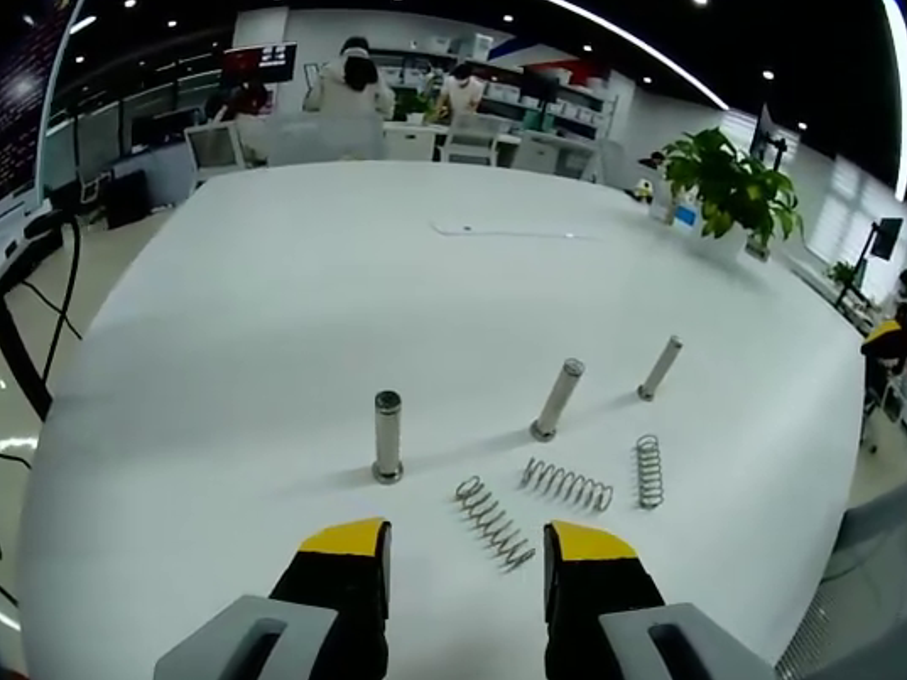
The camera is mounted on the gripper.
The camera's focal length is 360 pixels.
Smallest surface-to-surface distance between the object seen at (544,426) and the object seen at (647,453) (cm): 6.1 cm
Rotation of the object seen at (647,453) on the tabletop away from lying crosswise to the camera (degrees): 72°
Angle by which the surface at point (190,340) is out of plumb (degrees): 90°
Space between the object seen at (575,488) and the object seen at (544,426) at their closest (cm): 1.6 cm
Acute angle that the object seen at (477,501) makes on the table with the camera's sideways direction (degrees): 58°
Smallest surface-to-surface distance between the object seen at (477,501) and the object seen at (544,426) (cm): 4.9 cm
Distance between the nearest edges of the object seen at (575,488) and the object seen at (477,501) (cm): 2.1 cm
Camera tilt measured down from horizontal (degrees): 37°
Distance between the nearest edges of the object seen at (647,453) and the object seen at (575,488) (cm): 1.8 cm
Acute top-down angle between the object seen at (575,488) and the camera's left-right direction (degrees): 22°
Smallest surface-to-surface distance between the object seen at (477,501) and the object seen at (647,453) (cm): 8.0 cm
